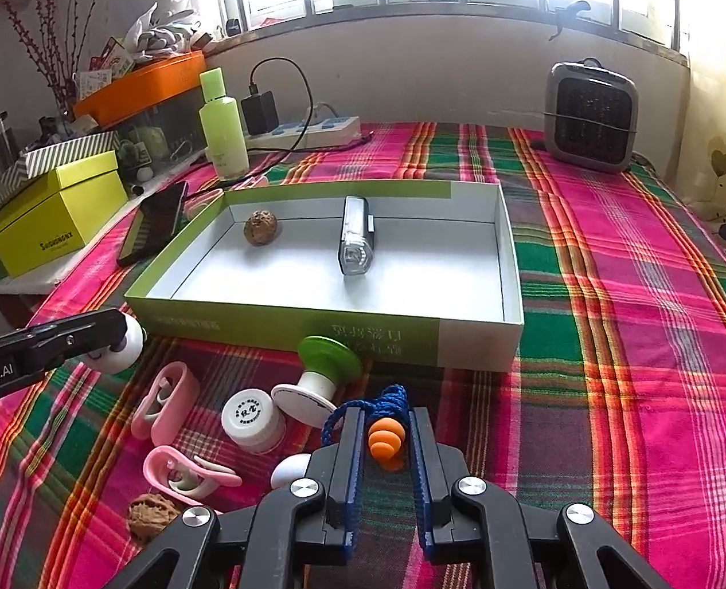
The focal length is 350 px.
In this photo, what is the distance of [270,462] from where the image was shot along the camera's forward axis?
0.145 m

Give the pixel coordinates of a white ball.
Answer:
[291,471]

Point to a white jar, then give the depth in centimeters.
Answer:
(253, 419), 14.3 centimeters

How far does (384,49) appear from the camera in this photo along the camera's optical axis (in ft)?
1.705

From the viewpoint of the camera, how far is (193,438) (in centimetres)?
15.8

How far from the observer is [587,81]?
0.288 meters

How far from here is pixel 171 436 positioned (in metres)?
0.156

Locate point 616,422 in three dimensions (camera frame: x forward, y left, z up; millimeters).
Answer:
(130, -122, -59)

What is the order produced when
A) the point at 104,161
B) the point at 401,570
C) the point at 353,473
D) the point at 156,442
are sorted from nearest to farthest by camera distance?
the point at 353,473, the point at 401,570, the point at 156,442, the point at 104,161

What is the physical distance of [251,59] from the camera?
56.8cm

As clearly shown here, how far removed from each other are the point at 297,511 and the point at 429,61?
0.657 m

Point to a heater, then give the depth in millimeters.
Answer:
(592, 116), 310 millimeters

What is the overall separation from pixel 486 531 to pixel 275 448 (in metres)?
0.117

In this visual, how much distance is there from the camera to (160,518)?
10.6cm

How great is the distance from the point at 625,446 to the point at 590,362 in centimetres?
5.2

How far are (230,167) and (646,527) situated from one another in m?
0.516

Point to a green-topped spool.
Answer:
(322, 376)

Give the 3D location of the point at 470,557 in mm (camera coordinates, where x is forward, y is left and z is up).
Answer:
(59, -23, -57)

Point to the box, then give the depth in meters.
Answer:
(328,325), 0.167 meters

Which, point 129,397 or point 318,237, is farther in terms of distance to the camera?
point 318,237

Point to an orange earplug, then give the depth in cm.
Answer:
(385, 439), 10.3 cm

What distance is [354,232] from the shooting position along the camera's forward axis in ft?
0.734

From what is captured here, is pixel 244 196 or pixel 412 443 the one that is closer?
pixel 412 443
